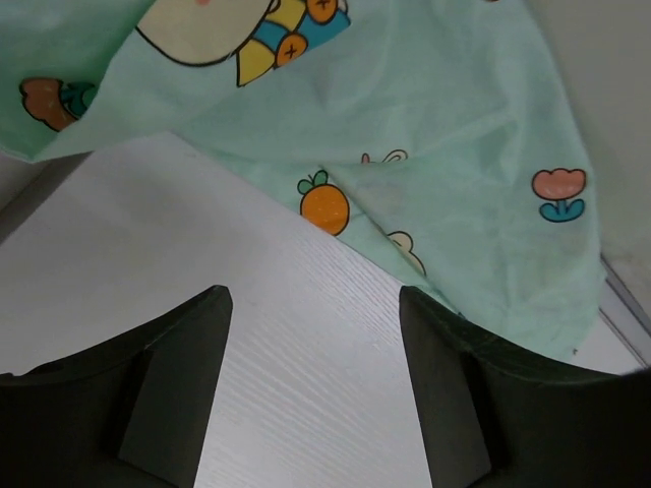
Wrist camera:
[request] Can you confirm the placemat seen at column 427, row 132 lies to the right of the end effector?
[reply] Yes
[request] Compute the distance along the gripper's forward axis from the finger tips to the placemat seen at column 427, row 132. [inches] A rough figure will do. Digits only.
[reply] 5
